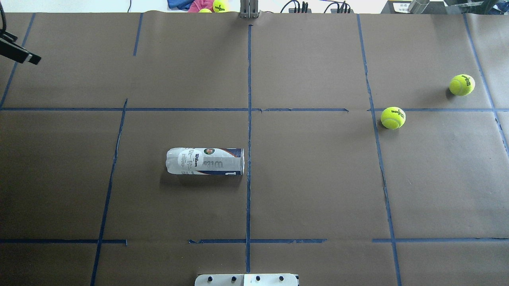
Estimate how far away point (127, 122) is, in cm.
87.7
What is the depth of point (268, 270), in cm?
72.9
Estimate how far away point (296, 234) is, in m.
0.76
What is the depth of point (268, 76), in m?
0.94
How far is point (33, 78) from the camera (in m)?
0.93
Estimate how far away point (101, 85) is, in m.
0.93
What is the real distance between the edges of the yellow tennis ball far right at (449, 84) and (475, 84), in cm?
6.8
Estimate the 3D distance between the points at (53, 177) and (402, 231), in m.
1.01
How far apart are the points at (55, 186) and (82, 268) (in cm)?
24.9
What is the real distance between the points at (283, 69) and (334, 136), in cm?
28.8
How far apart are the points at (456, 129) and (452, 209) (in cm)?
26.0
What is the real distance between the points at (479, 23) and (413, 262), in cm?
91.0
